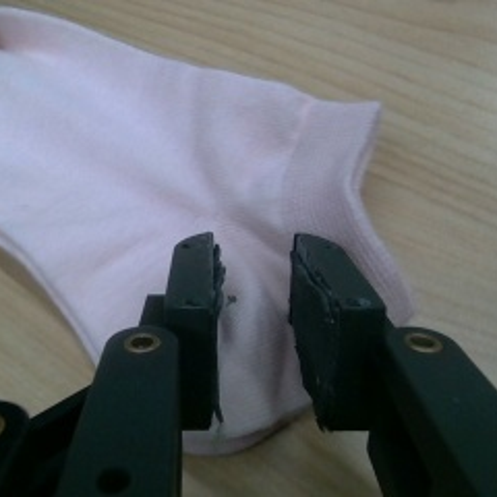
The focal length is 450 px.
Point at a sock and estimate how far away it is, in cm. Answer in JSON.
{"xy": [123, 156], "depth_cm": 13.1}
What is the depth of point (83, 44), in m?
0.161
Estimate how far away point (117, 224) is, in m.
0.114
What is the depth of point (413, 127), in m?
0.136
